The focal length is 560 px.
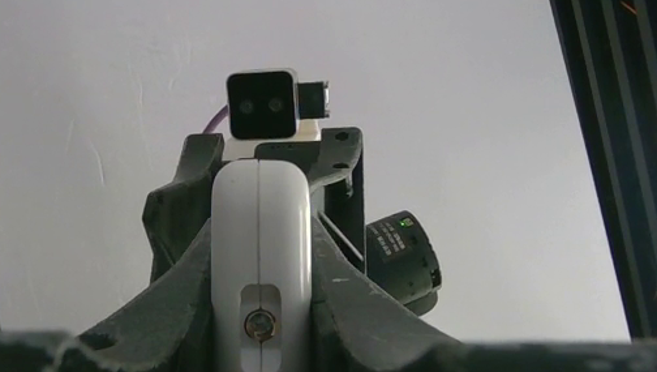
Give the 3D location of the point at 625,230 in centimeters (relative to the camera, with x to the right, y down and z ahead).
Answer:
(121.2, 17.8, 245.7)

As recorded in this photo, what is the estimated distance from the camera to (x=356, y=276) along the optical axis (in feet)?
0.338

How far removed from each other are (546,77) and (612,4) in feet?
5.177

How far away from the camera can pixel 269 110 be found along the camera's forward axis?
0.340 m

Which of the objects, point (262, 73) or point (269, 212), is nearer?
point (269, 212)

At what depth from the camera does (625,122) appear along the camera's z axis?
238.1 cm

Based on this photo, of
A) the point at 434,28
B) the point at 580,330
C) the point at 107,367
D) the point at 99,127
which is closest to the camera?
the point at 107,367

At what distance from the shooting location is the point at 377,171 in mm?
878

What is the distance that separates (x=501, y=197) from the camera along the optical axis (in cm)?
93.3

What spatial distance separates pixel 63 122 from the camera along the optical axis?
0.753 m

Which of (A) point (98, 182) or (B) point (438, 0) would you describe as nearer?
(A) point (98, 182)

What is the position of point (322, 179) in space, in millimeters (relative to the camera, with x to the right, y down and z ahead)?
(-3, -3, 248)

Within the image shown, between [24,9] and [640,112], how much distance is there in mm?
2229

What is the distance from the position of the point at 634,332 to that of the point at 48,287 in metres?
2.502

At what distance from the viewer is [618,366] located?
0.120 feet

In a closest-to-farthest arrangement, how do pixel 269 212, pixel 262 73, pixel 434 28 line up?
1. pixel 269 212
2. pixel 262 73
3. pixel 434 28

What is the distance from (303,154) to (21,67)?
62.3cm

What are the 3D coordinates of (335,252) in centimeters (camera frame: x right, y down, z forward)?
(0.1, 1.3, 11.4)

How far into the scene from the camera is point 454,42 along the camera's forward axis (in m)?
0.908

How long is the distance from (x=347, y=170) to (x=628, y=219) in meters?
2.457

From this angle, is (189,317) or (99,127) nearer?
(189,317)

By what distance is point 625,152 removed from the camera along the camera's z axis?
2392 millimetres

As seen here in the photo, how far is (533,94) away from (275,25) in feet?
1.431
